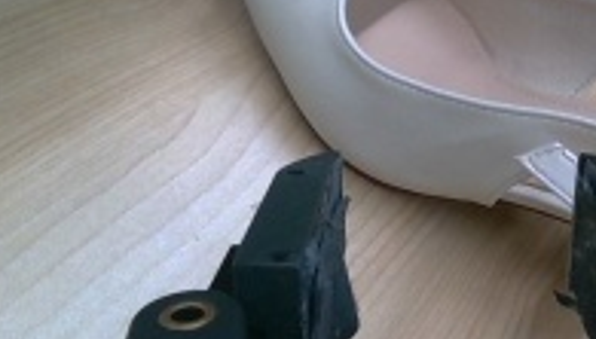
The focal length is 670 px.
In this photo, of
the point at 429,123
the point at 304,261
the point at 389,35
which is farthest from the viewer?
the point at 389,35

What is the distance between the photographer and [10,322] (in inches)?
6.79

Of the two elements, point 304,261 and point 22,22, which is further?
point 22,22

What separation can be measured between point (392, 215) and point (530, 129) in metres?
0.06

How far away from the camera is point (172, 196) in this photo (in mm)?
195

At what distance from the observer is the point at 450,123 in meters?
0.17

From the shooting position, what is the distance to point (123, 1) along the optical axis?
0.22 meters

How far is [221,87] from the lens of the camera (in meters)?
0.22

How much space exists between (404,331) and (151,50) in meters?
0.12

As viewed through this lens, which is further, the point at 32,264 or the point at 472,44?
the point at 472,44

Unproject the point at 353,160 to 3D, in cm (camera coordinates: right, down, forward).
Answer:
(1.7, -0.3, 20.3)

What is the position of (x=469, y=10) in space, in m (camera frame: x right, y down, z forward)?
(0.059, -0.055, 0.224)

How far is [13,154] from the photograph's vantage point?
0.19 metres

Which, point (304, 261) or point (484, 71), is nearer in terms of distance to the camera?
point (304, 261)

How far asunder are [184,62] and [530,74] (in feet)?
0.37

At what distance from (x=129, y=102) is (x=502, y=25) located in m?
0.12

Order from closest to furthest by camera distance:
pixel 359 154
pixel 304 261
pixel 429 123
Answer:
pixel 304 261
pixel 429 123
pixel 359 154

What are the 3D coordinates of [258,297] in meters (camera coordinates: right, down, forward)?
(-0.004, 0.015, 0.077)

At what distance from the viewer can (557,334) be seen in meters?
0.20

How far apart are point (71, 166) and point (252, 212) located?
0.166 feet

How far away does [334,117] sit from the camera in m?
0.20

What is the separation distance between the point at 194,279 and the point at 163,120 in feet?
0.17

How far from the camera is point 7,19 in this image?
212mm
